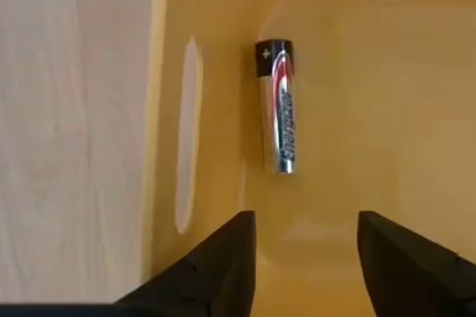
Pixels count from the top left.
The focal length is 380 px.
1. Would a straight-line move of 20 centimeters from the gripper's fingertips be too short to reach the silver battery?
no
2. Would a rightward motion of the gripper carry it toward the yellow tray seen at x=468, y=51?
yes
